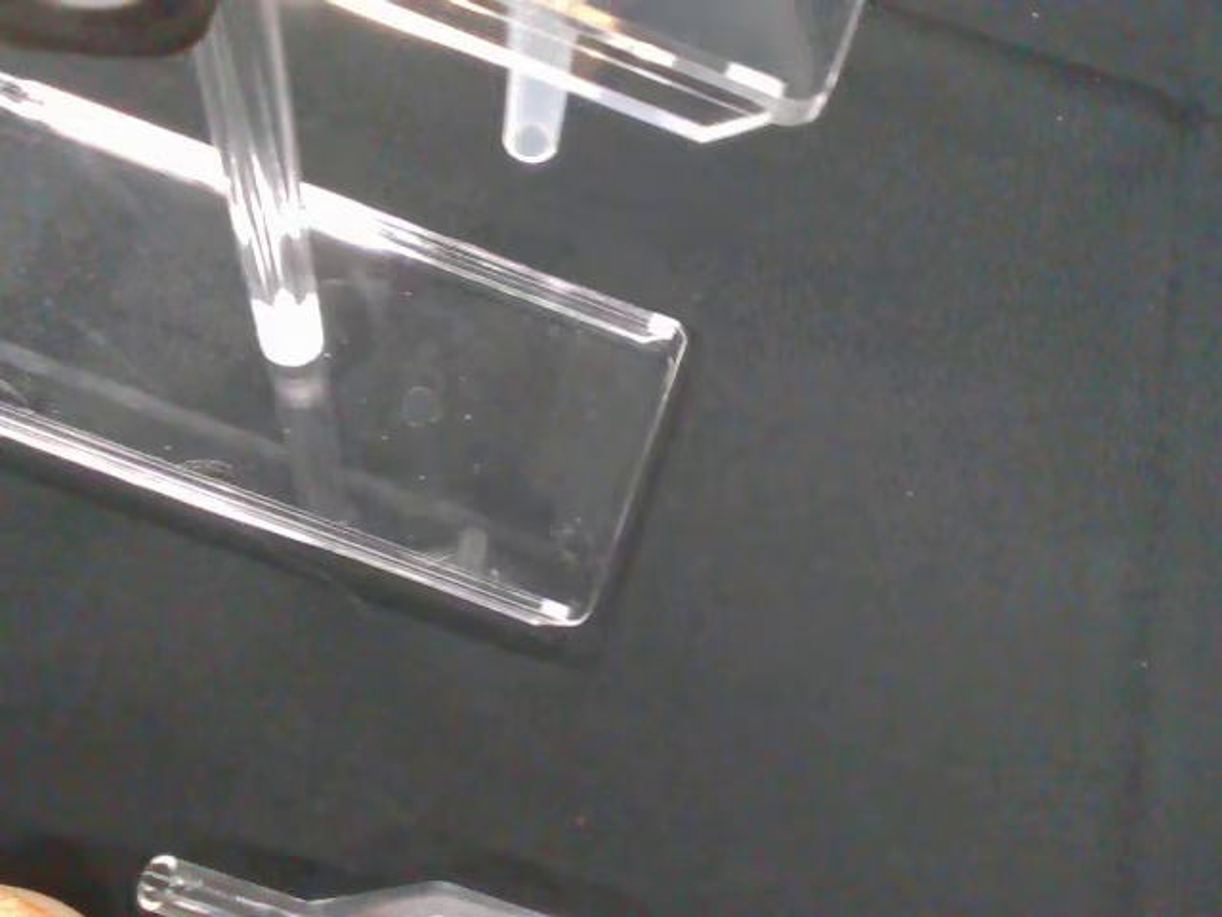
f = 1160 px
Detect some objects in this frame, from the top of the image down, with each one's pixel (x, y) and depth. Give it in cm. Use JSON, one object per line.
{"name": "clear plastic tray", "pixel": [701, 71], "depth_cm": 13.6}
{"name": "translucent plastic tube", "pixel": [535, 111], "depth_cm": 20.6}
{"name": "clear plastic tray", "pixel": [470, 425], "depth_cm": 31.3}

